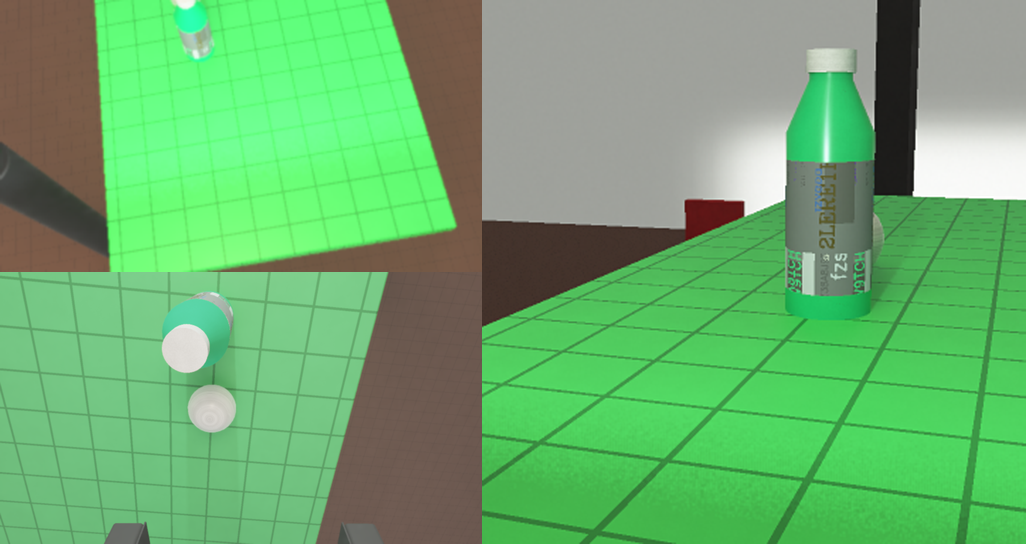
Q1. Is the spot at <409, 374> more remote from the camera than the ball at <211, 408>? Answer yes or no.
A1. yes

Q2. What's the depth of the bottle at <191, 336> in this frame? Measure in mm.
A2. approximately 194 millimetres

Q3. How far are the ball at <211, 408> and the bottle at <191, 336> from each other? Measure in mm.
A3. approximately 144 millimetres

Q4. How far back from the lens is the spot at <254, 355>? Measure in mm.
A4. approximately 361 millimetres

